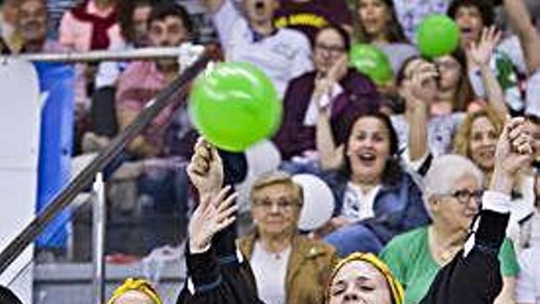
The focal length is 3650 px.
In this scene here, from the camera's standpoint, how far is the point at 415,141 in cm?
1973

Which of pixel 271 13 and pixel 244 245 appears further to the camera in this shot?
pixel 271 13

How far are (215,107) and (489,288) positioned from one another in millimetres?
1309

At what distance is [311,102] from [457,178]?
4.43 m

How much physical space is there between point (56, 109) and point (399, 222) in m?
1.96

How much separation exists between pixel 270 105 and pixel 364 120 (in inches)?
206

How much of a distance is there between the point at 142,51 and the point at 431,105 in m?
2.50

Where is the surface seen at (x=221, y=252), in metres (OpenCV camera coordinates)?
(-0.20, 0.40, 14.75)

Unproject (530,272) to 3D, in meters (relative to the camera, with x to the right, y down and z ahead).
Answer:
(1.22, 0.56, 17.05)

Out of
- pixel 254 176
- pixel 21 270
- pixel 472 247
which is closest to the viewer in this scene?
pixel 472 247

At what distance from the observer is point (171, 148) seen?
1920 cm

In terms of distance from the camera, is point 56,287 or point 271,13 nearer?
point 56,287

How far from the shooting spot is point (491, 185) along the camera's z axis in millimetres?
14102

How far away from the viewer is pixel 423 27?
69.9ft

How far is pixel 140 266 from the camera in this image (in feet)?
59.8

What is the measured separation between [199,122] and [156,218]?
503cm

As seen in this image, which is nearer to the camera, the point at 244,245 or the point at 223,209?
the point at 223,209

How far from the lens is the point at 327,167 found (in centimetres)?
2012

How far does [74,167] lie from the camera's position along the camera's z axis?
64.6ft

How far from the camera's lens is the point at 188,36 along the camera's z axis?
22562 mm

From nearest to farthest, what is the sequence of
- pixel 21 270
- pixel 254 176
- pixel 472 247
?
pixel 472 247, pixel 21 270, pixel 254 176

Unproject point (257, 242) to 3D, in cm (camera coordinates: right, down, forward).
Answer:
(-6, 44, 1767)

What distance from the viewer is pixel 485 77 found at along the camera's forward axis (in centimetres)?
2111
